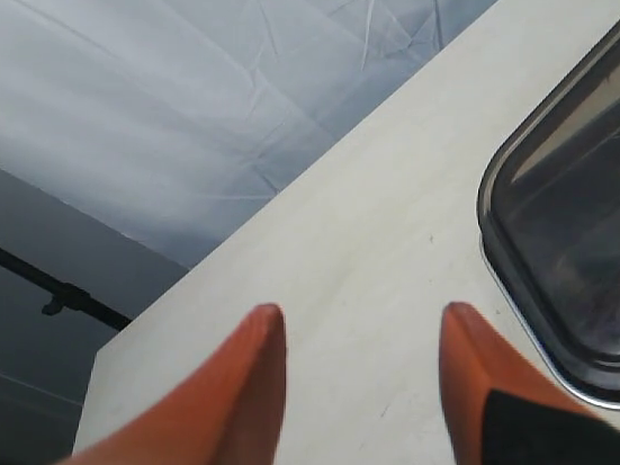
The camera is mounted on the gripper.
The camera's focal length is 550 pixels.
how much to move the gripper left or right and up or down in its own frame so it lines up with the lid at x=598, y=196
It's 14.3 cm to the right and 4.4 cm down in the gripper's frame.
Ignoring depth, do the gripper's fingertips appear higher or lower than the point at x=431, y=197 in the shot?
In the shot, the gripper's fingertips appear lower than the point at x=431, y=197.
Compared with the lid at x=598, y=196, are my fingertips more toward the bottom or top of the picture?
The fingertips are closer to the bottom edge than the lid at x=598, y=196.
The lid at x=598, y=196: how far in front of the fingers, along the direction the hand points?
21.1 cm or so.
